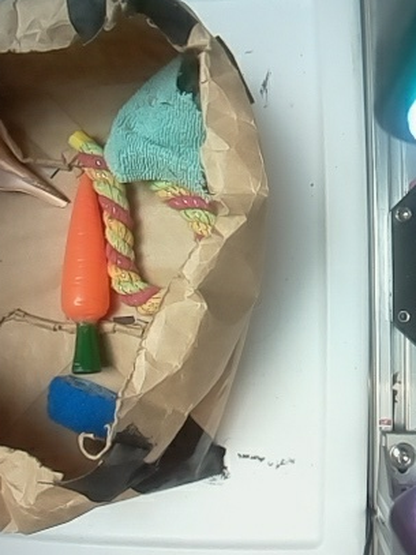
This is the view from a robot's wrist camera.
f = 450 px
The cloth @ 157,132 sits 27.3cm from the camera.
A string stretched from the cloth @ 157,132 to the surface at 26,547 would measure 28.1cm.
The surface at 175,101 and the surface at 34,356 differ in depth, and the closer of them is the surface at 175,101.
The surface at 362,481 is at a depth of 25.7cm.
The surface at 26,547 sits 29.0cm from the camera.
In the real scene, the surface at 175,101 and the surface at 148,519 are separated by 25.5cm, point to point.
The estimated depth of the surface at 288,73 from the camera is 29.0cm.
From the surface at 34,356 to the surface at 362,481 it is 23.1cm.
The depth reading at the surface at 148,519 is 27.8cm.
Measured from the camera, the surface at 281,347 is 27.4cm away.
